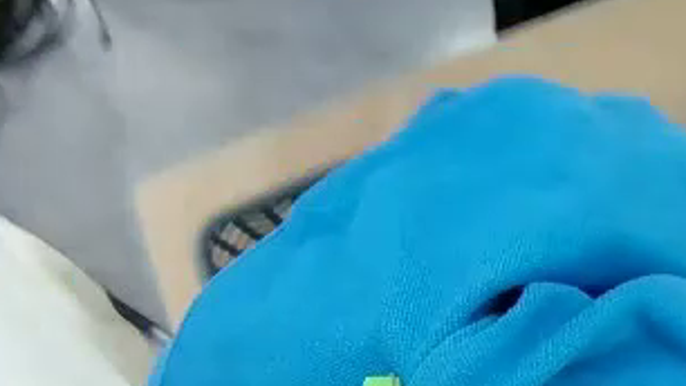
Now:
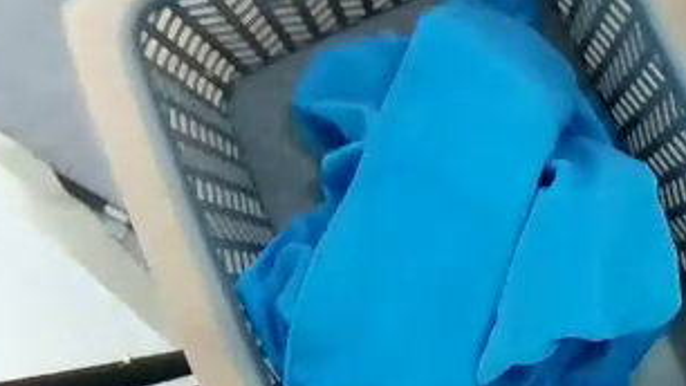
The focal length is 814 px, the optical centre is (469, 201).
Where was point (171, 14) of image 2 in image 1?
[239, 232]
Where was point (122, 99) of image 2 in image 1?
[190, 277]
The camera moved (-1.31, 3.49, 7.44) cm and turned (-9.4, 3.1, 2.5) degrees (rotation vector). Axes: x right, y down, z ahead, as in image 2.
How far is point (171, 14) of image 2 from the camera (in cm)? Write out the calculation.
Same point in image 1: (239, 232)
Lens distortion: too large to triangulate
Depth by eye ≈ 36.2 cm
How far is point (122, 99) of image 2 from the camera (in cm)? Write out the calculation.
Same point in image 1: (190, 277)
Lens distortion: too large to triangulate
Depth by eye ≈ 46.7 cm
